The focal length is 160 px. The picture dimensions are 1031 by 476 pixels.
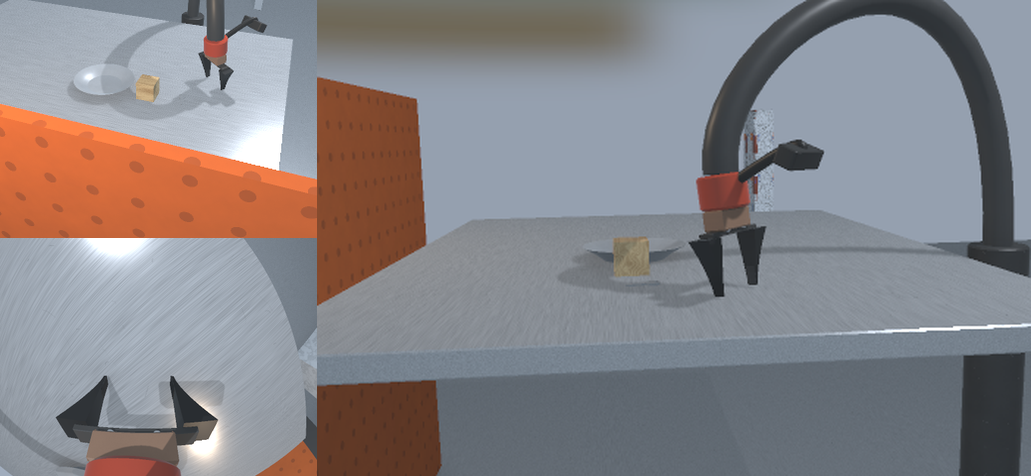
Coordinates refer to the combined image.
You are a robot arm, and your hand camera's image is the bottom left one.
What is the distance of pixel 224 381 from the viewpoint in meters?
0.18

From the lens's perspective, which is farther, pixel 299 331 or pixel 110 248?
pixel 299 331

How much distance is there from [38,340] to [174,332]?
167mm

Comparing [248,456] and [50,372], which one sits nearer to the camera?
[50,372]

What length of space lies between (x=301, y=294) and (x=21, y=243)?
1445mm

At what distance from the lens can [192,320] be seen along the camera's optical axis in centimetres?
15.5

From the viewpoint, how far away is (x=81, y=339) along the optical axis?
0.16 metres

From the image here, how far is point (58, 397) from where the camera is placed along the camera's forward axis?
186 mm

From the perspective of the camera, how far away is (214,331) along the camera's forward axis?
0.16 metres

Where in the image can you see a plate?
[71, 475]

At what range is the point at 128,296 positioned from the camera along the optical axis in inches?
5.67

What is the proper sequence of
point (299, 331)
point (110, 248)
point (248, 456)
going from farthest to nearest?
point (299, 331)
point (248, 456)
point (110, 248)

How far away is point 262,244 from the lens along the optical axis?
64.1 centimetres

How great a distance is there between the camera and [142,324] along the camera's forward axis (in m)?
0.15

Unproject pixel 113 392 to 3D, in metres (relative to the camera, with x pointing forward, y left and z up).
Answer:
(0.183, 0.056, -0.043)

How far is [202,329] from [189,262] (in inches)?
2.84

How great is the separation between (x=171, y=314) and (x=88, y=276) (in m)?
0.10

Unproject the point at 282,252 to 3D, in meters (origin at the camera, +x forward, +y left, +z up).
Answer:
(0.647, -0.853, 0.712)
